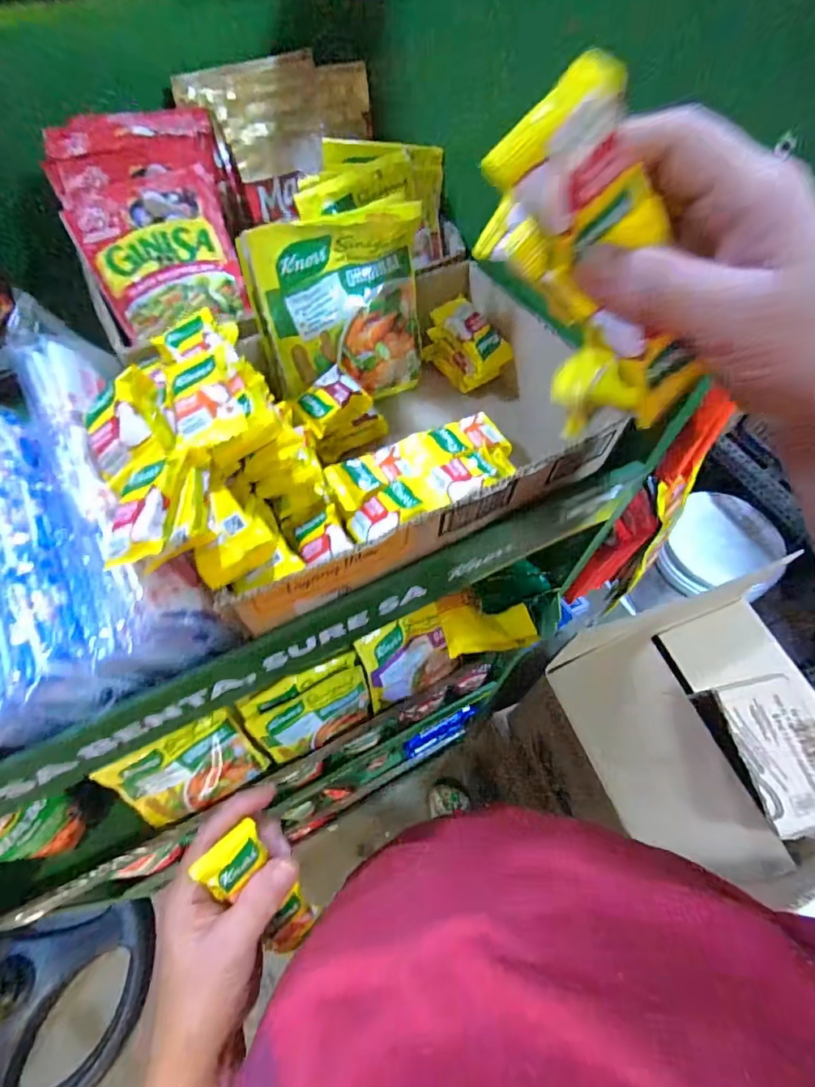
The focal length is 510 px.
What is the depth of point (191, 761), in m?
0.47
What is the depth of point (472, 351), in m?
0.38
